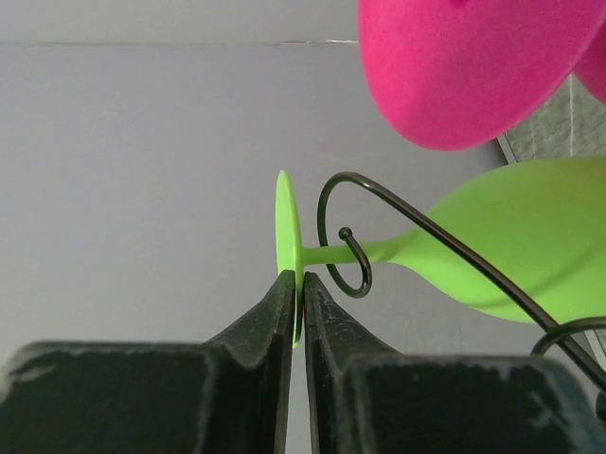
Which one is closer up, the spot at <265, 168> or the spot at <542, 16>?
Should be the spot at <542, 16>.
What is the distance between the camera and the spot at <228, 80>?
I'd say 392 mm.
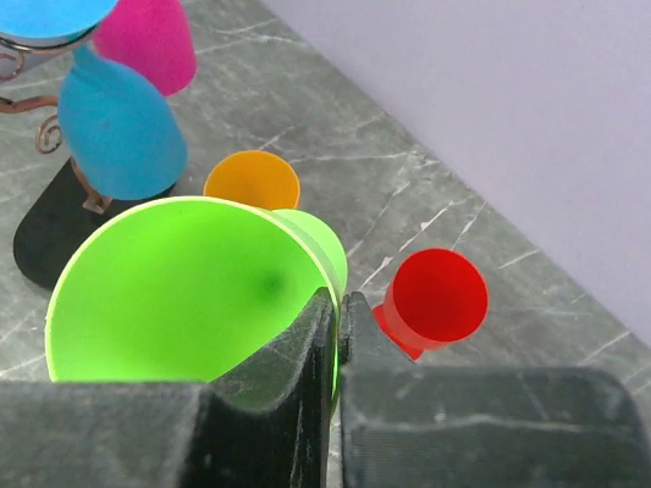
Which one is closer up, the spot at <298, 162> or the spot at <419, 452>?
Should be the spot at <419, 452>.
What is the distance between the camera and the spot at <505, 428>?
I'd say 31 mm.
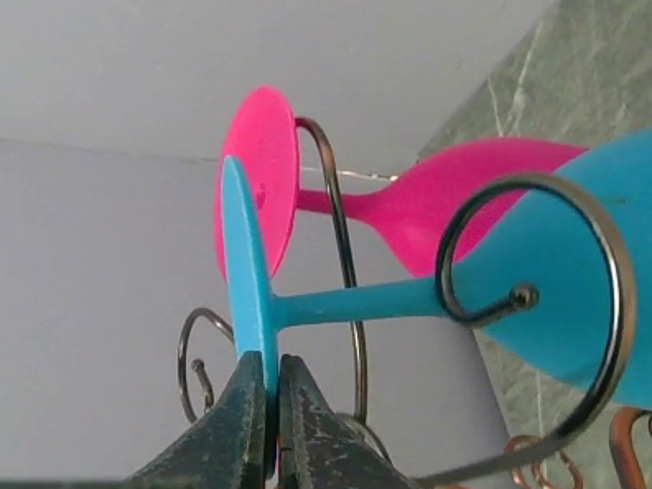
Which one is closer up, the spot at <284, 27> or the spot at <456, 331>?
Should be the spot at <284, 27>.
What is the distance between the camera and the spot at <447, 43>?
I'd say 572 mm.
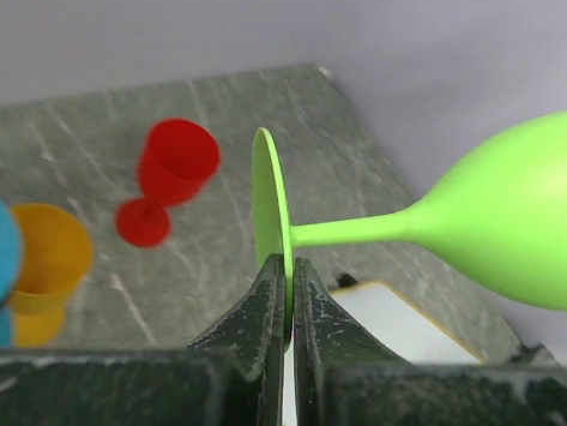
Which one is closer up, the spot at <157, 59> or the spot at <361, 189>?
Should be the spot at <157, 59>.
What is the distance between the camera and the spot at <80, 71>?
I'd say 652 mm.
